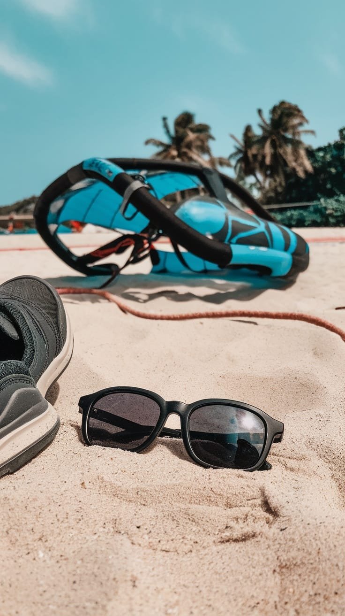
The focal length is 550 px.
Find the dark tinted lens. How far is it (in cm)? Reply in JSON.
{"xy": [226, 435], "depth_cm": 37.8}
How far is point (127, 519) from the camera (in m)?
0.305
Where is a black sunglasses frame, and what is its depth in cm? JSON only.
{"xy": [183, 416], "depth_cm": 38.1}
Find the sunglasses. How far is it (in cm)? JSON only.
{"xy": [198, 426], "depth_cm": 38.0}
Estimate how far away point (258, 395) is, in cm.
46.4
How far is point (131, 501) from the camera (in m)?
0.318
